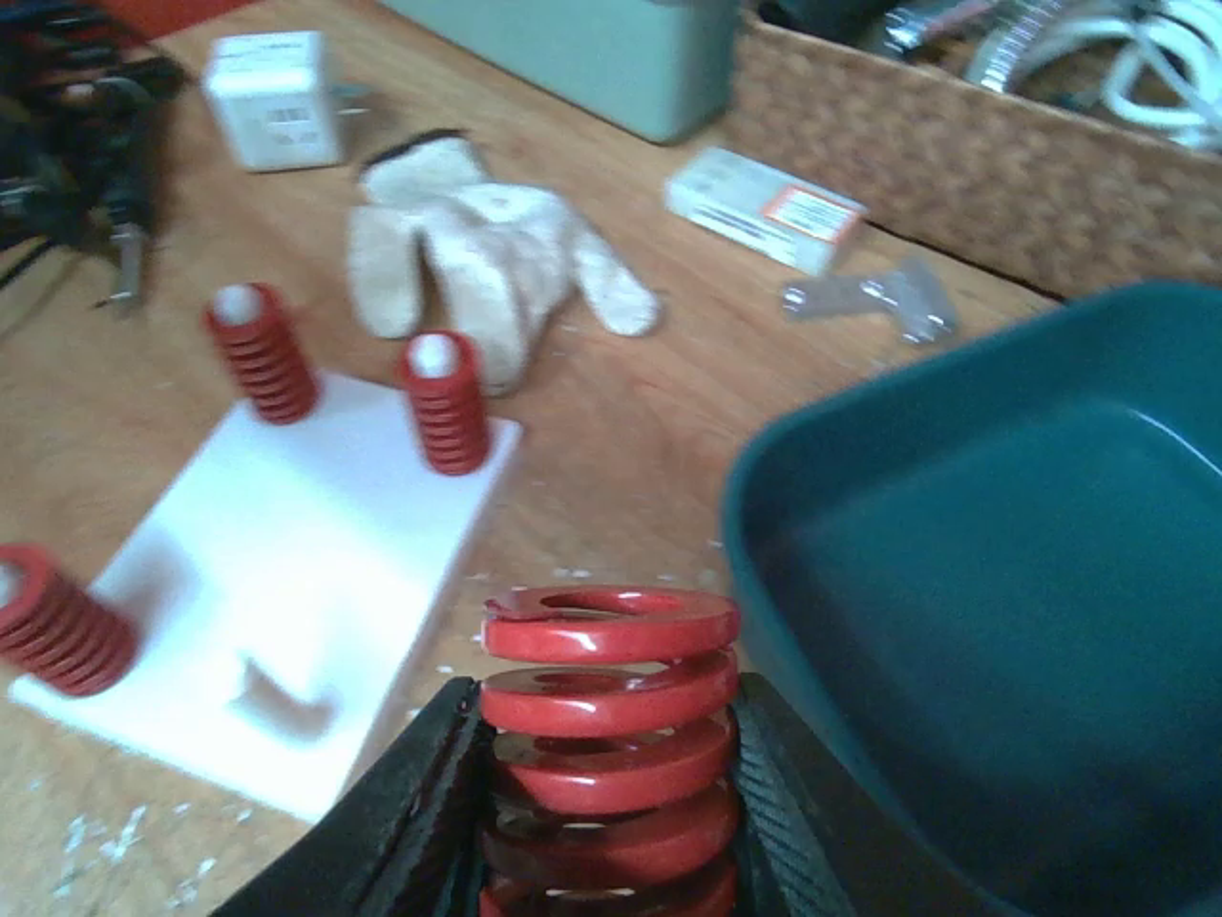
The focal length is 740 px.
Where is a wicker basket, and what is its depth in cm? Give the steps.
Position in the image: (1054, 199)
Edge pixels: (947, 251), (999, 96)
Apparent size = √((999 - 947)² + (251 - 96)²) = 163 px
Real size ≈ 7.7 cm
Depth = focal length · real size / apparent size = 740 · 7.7 / 163 = 35.0 cm
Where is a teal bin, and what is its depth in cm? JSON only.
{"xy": [638, 62], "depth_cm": 40.5}
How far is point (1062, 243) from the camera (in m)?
0.342
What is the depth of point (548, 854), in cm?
7.0
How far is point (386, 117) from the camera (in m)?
0.471
